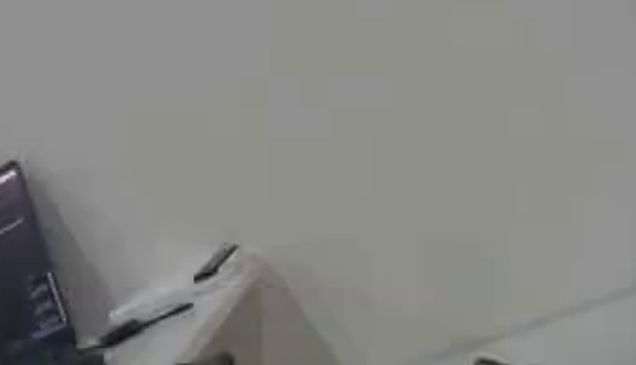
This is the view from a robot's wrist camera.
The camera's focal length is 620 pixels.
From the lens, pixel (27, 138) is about 82.9 cm away.
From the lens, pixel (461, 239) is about 69.9 cm away.
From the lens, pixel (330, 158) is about 72.1 cm away.
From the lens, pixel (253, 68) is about 72.4 cm away.
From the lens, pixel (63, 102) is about 80.5 cm away.
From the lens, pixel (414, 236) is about 71.4 cm away.
